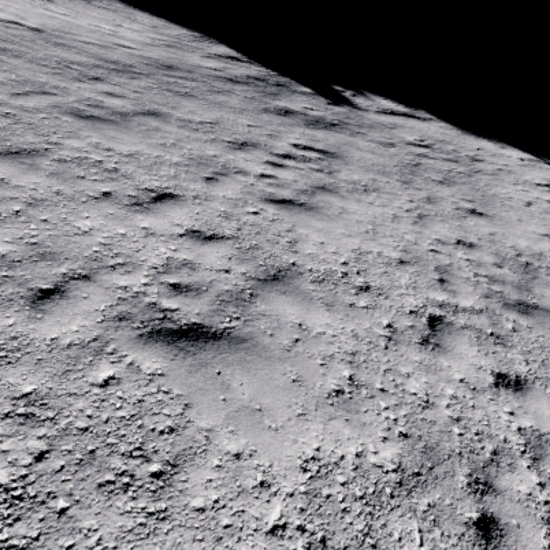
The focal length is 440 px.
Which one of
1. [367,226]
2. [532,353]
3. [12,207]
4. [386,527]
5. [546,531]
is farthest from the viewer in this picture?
[367,226]

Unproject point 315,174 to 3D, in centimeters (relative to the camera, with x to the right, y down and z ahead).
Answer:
(83, -226, 975)

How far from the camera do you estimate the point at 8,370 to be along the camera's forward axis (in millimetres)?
3139

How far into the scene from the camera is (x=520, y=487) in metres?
4.36

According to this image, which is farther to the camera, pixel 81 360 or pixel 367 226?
pixel 367 226

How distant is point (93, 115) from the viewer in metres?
7.98

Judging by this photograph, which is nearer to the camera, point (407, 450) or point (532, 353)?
point (407, 450)

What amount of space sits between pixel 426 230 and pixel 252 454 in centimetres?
688

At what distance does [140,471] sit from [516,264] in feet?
28.0

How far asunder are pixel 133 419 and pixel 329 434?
1.67 meters

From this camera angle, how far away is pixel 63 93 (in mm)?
8372

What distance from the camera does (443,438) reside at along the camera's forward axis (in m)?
4.48

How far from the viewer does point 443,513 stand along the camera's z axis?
378 cm

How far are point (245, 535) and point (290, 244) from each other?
4210mm

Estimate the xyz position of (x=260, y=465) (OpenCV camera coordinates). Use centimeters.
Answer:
(-14, 141, 342)

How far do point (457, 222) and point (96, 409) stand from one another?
9.11 metres

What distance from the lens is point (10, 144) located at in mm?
5878

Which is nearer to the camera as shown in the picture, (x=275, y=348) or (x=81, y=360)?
(x=81, y=360)

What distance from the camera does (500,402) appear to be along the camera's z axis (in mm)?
5309

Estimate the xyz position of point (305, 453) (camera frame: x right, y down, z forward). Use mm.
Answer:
(210, 1402, 3684)

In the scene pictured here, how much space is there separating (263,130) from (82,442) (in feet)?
31.3

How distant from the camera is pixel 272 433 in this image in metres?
3.71

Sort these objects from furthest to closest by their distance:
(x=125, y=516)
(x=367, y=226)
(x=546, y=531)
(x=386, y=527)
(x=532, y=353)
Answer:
1. (x=367, y=226)
2. (x=532, y=353)
3. (x=546, y=531)
4. (x=386, y=527)
5. (x=125, y=516)
